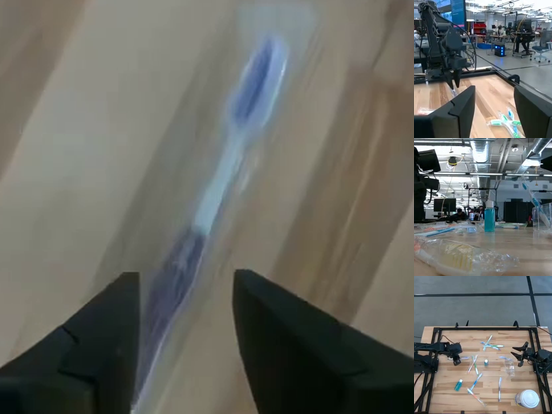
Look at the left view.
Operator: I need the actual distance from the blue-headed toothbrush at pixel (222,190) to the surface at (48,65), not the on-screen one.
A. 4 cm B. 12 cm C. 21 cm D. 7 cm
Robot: D.
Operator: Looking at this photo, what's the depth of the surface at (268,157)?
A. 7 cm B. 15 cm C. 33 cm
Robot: B.
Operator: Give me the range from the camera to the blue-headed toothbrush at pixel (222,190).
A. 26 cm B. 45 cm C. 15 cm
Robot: C.
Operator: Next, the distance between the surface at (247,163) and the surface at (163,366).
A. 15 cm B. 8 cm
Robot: B.
